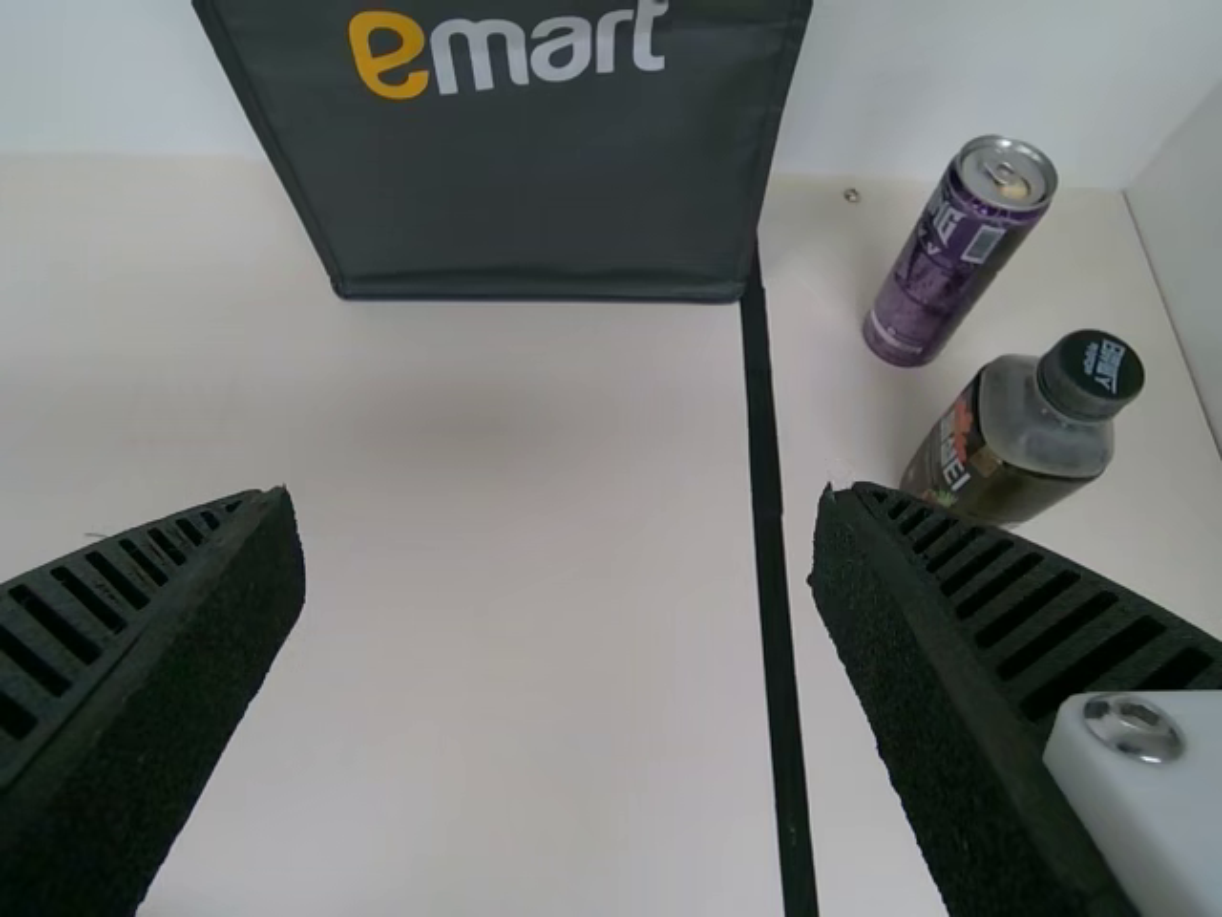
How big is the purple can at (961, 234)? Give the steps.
True size ≈ 15.5 cm
Edges: (875, 351), (1028, 146)
Size in the image = sqrt((1028 - 875)^2 + (351 - 146)^2) = 256 px
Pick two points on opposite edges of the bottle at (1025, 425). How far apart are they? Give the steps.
True size ≈ 7.1 cm
Edges: (972, 382), (1091, 478)
Size in the image = sqrt((1091 - 972)^2 + (478 - 382)^2) = 153 px
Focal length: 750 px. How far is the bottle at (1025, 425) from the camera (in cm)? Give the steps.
Distance from the camera = focal length * true size / size in the image = 750 * 7.1 / 153 = 34.8 cm
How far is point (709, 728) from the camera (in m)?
0.41
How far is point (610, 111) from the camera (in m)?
0.40
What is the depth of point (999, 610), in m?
0.08
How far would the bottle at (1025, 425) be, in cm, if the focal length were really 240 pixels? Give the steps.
Distance from the camera = focal length * true size / size in the image = 240 * 7.1 / 153 = 11.1 cm
